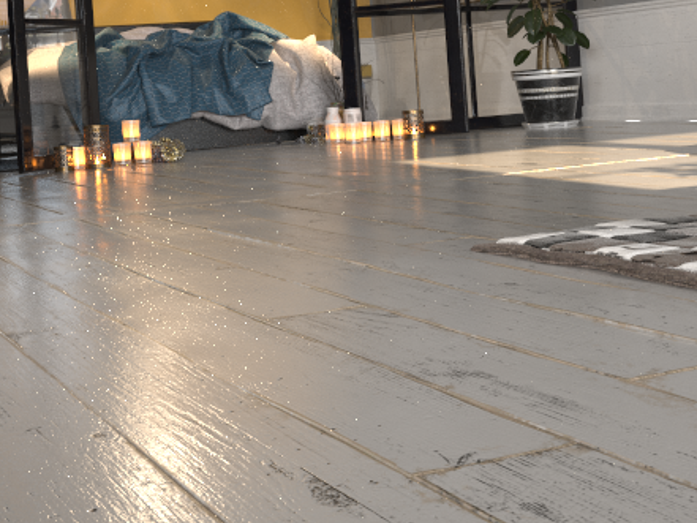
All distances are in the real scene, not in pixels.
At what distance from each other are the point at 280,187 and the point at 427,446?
3131 mm

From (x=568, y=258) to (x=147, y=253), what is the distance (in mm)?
938

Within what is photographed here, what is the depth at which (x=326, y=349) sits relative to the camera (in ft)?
5.47

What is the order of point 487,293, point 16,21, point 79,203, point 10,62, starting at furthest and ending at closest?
point 10,62
point 16,21
point 79,203
point 487,293

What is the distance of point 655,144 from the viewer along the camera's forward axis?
503cm

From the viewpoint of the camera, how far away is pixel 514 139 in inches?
239

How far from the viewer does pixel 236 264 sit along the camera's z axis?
2508 mm

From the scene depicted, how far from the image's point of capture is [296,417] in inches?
53.7

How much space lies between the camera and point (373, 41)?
6.91 meters

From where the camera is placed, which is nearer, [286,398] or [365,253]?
[286,398]

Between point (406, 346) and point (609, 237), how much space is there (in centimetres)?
76

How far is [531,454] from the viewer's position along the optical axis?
1.17 meters

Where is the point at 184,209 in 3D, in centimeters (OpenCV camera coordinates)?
(-43, -14, 371)

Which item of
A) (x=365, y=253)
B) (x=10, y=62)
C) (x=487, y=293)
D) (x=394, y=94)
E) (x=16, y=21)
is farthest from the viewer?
(x=394, y=94)

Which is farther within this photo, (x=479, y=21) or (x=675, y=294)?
(x=479, y=21)

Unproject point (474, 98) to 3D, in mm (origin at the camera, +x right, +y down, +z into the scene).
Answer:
(663, -848, 7280)

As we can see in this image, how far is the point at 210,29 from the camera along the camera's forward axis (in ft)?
25.2

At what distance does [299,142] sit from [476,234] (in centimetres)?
448

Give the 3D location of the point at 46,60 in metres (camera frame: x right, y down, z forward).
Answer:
(-1.33, -0.88, 6.10)

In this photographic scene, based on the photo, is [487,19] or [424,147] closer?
[424,147]

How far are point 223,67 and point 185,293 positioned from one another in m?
5.14

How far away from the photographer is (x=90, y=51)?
643 centimetres

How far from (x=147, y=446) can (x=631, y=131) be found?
496 centimetres
